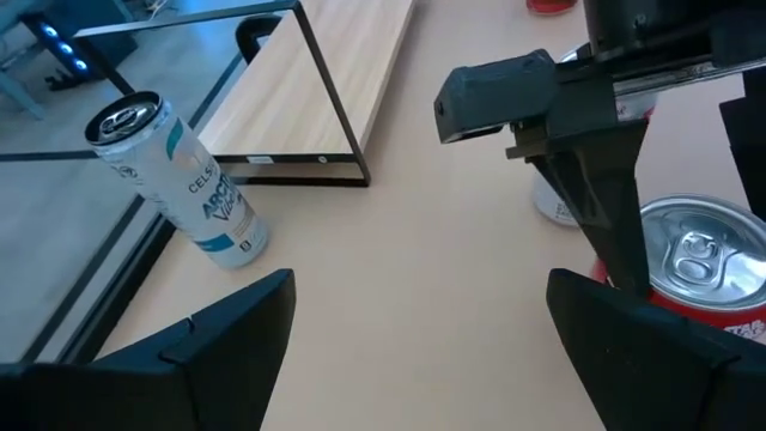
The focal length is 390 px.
- With pixel rows counted downward from the top edge, which has the larger row number, the white can near (145,141) or the red can near (703,234)?
- the red can
- Which side of the photo is the white can near (145,141) not on, right or left?
- right
- Pushing it toward the image centre, which direction does the red can near (703,234) go: right or left?
- left
- If the camera focused exactly on the red can near (703,234), would the white can near (145,141) be blurred because it lies in front of the focus or behind the focus?
- behind the focus
- In this frame rotated by 180 degrees, is the red can near (703,234) to the left or right of the white can near (145,141)?
- left
